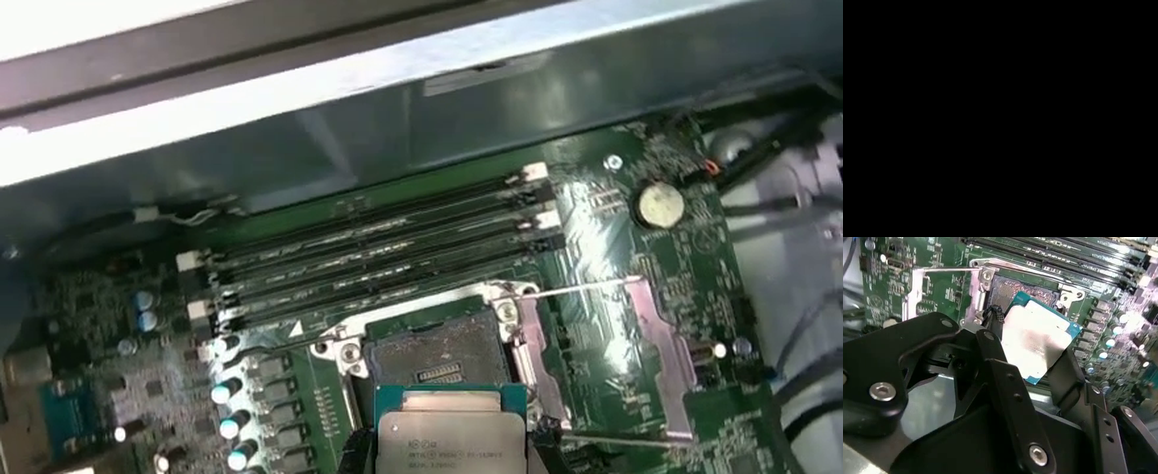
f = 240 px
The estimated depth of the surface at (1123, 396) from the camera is 10.3 in.
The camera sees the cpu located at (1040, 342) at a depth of 5.9 in.
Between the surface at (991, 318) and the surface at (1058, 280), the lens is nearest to the surface at (991, 318).
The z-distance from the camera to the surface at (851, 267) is 8.9 in.
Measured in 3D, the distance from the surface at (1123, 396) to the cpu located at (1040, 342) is 6.8 in.
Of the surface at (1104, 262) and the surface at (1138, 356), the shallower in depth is the surface at (1104, 262).
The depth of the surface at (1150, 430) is 8.2 in.
